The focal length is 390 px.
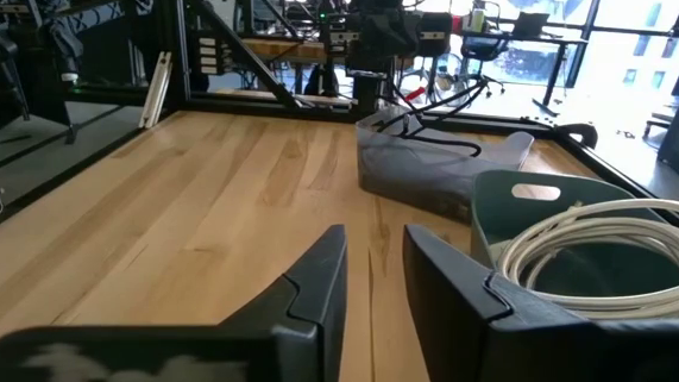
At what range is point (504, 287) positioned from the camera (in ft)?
0.232

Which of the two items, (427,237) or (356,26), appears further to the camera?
(356,26)

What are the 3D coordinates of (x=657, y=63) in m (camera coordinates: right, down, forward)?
(3.271, -1.309, 3.825)

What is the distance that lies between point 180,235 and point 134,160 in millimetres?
212

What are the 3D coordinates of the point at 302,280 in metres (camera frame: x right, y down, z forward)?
(-0.007, 0.017, 0.073)

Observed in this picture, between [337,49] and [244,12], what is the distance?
5.041ft

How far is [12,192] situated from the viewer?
1.414ft

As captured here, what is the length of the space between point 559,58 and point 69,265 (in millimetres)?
4738

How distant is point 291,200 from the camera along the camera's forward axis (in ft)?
1.495

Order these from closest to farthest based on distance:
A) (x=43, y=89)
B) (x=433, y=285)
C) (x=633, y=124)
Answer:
(x=433, y=285) < (x=43, y=89) < (x=633, y=124)

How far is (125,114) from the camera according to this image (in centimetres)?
71.4

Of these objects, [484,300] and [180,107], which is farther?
[180,107]

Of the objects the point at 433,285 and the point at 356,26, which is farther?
the point at 356,26

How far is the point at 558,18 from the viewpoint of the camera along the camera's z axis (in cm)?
394.2

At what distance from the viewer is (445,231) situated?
0.417 m

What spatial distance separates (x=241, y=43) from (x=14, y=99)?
392 mm

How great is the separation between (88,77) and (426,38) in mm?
704

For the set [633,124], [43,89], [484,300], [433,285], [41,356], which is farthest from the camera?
[633,124]

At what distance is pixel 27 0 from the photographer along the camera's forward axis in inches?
25.19

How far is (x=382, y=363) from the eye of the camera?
26.3 centimetres

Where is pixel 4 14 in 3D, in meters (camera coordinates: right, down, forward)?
(-0.552, -0.290, 0.631)

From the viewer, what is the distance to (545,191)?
1.251 ft

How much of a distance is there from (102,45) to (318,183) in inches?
25.45
